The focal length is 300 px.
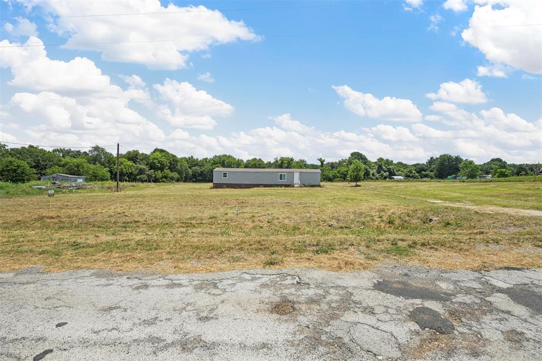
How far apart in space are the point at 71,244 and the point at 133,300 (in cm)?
561

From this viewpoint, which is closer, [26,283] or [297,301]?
[297,301]

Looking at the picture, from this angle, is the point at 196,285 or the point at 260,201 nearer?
the point at 196,285

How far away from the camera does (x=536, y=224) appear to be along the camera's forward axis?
35.9 feet

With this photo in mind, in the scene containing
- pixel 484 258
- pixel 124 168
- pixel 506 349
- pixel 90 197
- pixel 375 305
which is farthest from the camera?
pixel 124 168

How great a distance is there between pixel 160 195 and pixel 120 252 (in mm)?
23091

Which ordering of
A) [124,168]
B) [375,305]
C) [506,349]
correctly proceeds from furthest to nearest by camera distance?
[124,168], [375,305], [506,349]

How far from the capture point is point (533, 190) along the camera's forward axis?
1176 inches

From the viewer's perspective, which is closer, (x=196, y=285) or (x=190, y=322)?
(x=190, y=322)

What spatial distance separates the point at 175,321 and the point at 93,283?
2487 millimetres

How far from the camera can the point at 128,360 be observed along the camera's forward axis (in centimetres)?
343

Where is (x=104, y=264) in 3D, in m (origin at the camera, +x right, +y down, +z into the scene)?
(-3.86, 1.95, 6.91)

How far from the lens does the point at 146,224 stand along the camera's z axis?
13242 mm

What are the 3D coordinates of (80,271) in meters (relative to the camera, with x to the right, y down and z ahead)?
(-4.11, 1.96, 6.43)

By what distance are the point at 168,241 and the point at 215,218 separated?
16.5 feet

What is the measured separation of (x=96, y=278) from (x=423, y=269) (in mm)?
6741

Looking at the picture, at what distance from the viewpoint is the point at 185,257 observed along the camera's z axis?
743 centimetres

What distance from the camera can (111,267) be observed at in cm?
672

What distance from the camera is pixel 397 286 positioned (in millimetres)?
5418

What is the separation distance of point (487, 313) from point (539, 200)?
70.5 feet

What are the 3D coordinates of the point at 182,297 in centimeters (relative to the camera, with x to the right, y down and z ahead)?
(-147, 196, 499)

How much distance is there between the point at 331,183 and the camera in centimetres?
6406

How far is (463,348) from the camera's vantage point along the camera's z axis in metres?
3.64
